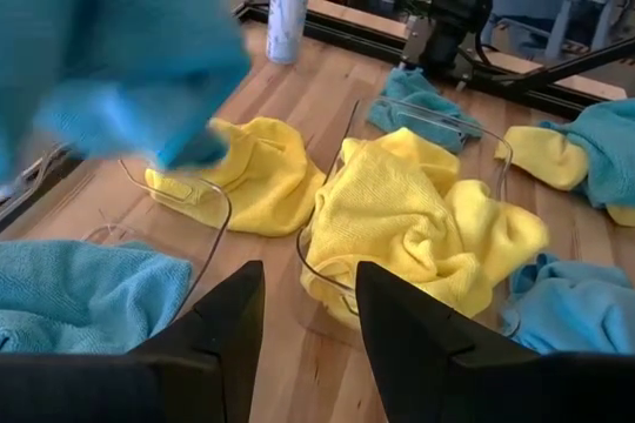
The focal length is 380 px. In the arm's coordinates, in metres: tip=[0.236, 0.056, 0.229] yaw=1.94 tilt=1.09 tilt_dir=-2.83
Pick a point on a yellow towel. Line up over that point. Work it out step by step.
Yellow towel: pixel (271, 178)
Going straight down, the gripper lands: below the picture
Gap right in the picture ≈ -0.001 m
Gap up in the picture ≈ 0.280 m
Picture right, in the arm's axes = (cos(yaw), sin(yaw)) = (cos(1.94), sin(1.94)) = (-0.361, 0.933)
Picture up, in the arm's axes = (-sin(yaw), cos(yaw)) = (-0.933, -0.361)
Move = gap right × picture right + gap up × picture up = -0.001 × (-0.361, 0.933) + 0.280 × (-0.933, -0.361) = (-0.261, -0.102) m
Target = tip + move = (0.236, 0.056) + (-0.261, -0.102) = (-0.025, -0.046) m
Distance to move = √((-0.261)² + (-0.102)²) = 0.280 m
Already lined up (within 0.02 m)? 0.280 ≥ 0.02, so no
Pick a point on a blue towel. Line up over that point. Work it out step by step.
Blue towel: pixel (78, 297)
Going straight down, the gripper lands: below the picture
Gap right in the picture ≈ -0.148 m
Gap up in the picture ≈ 0.087 m
Picture right, in the arm's axes = (cos(yaw), sin(yaw)) = (cos(1.94), sin(1.94)) = (-0.361, 0.933)
Picture up, in the arm's axes = (-sin(yaw), cos(yaw)) = (-0.933, -0.361)
Move = gap right × picture right + gap up × picture up = -0.148 × (-0.361, 0.933) + 0.087 × (-0.933, -0.361) = (-0.028, -0.169) m
Target = tip + move = (0.236, 0.056) + (-0.028, -0.169) = (0.208, -0.113) m
Distance to move = √((-0.028)² + (-0.169)²) = 0.171 m
Already lined up (within 0.02 m)? 0.171 ≥ 0.02, so no
